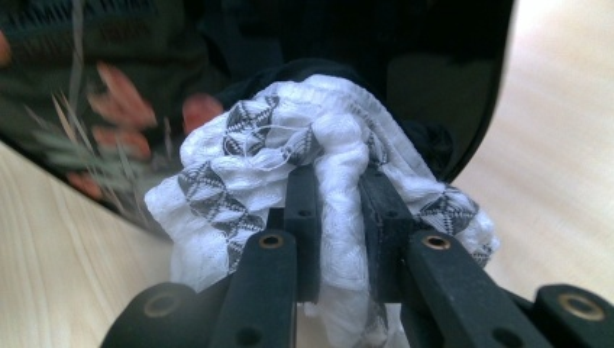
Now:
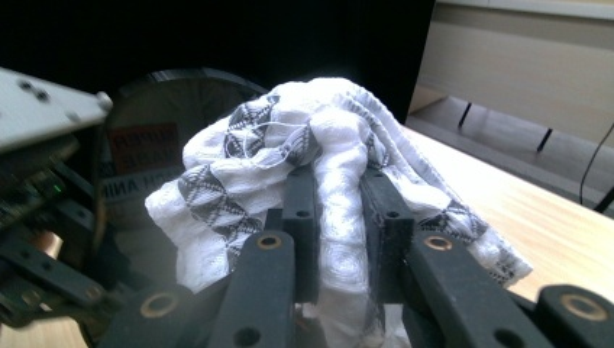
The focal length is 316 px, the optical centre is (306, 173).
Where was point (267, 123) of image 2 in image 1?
moved
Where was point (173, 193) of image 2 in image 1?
moved
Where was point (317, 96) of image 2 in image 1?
moved
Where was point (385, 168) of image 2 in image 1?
moved
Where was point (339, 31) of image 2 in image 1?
out of view
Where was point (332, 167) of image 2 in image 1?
moved
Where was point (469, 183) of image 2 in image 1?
out of view
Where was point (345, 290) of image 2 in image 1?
moved
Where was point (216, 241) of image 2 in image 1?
moved
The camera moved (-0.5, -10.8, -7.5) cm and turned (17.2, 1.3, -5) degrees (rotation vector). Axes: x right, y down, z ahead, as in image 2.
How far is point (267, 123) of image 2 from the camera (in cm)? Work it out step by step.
In image 1: it moved, so can't triangulate
Depth by eye ~ 10.3 cm
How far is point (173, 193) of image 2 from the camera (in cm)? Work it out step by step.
In image 1: it moved, so can't triangulate
Depth by eye ~ 9.8 cm
